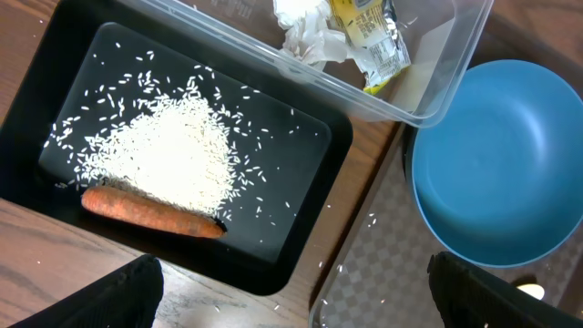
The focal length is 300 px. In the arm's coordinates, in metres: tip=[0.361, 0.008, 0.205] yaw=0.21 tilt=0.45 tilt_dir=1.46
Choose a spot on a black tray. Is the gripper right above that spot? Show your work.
Black tray: pixel (248, 260)
Going straight down, the gripper lands at: (261, 191)
Error right in the image ≈ -0.013 m
Error up in the image ≈ -0.071 m
Image right, in the arm's axes = (cos(yaw), sin(yaw)) = (cos(0.21), sin(0.21)) = (0.978, 0.208)
Image up, in the arm's axes = (-sin(yaw), cos(yaw)) = (-0.208, 0.978)
Move = error right × image right + error up × image up = -0.013 × (0.978, 0.208) + (-0.071) × (-0.208, 0.978) = (0.002, -0.072) m
New position = tip + move = (0.361, 0.008) + (0.002, -0.072) = (0.363, -0.064) m
Length of the move = √(0.002² + (-0.072)²) = 0.072 m
Lined up (within 0.02 m)? 0.072 ≥ 0.02, so no
